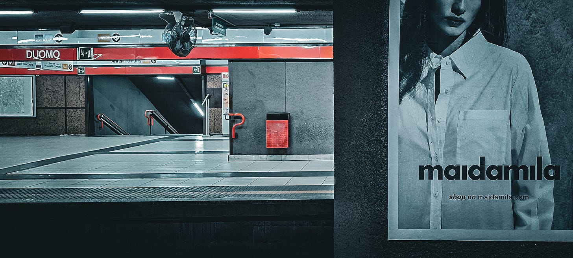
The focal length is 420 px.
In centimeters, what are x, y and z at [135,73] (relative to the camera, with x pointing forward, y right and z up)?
(1250, -447, 164)

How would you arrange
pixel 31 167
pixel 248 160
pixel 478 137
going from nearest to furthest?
pixel 478 137 → pixel 31 167 → pixel 248 160

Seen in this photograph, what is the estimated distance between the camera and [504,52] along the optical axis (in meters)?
1.84

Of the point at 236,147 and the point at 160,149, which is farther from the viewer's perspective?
the point at 160,149

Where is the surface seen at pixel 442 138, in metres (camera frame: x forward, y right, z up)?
(1.86, 0.68, -0.04)

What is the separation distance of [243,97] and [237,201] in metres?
3.97

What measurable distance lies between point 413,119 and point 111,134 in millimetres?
13801

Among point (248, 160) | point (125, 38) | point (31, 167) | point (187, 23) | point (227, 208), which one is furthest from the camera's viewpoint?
point (125, 38)

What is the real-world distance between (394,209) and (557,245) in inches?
29.2

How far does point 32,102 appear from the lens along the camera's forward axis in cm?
1274

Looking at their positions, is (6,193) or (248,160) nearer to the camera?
(6,193)

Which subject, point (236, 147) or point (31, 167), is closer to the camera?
point (31, 167)

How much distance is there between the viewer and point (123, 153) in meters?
7.79

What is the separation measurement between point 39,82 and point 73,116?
148cm

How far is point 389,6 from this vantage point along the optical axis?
1.85 m

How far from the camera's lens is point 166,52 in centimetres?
1195

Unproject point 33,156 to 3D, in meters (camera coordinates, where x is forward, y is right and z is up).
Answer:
(7.22, -4.31, -0.48)

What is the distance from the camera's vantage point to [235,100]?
23.4 ft

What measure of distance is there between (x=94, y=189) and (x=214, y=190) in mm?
1141

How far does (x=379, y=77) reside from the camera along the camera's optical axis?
191 cm

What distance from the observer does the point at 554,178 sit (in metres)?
1.85

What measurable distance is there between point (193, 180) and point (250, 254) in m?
1.34

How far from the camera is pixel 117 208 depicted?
3354 mm
